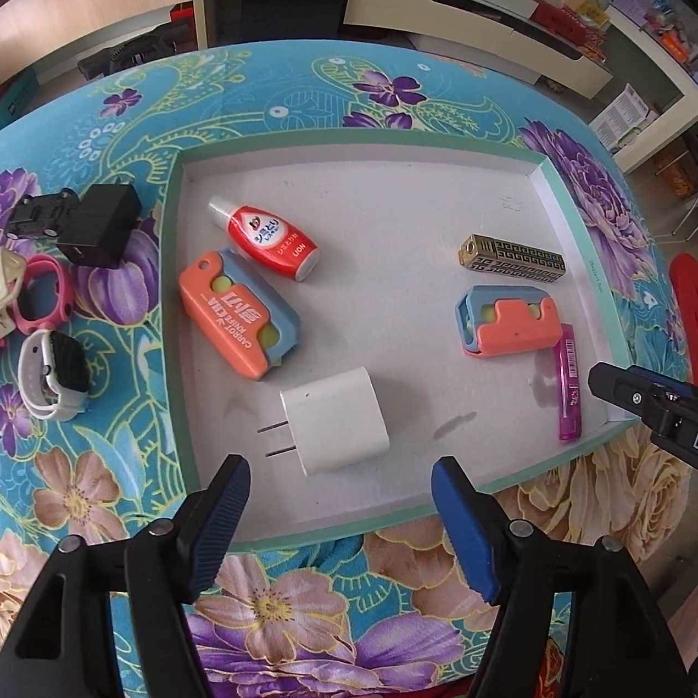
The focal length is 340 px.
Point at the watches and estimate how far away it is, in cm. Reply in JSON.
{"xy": [51, 383], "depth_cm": 13.0}
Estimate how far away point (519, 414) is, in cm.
19.1
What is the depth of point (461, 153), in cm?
20.7
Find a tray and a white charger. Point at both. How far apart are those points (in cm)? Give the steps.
Tray: pixel (359, 155), depth ≈ 20.1 cm
White charger: pixel (331, 421), depth ≈ 15.0 cm
Gap across the image ≈ 17.4 cm
Depth gap = 20.1 - 15.0 = 5.1 cm
Distance = sqrt(gap across the image^2 + depth gap^2) = sqrt(17.4^2 + 5.1^2) = 18.1 cm
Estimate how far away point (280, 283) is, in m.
0.183
